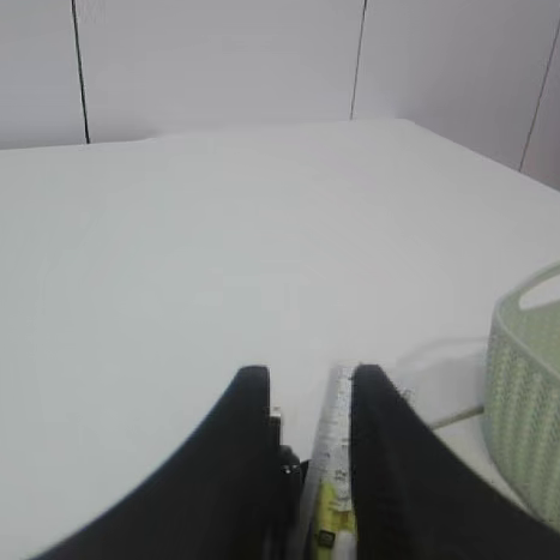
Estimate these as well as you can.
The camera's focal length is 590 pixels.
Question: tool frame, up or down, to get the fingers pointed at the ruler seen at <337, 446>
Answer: For pointing at the ruler seen at <337, 446>, the required vertical shift in the gripper frame is down.

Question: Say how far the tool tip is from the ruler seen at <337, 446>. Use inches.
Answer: The distance from the fingertips to the ruler seen at <337, 446> is 3.0 inches.

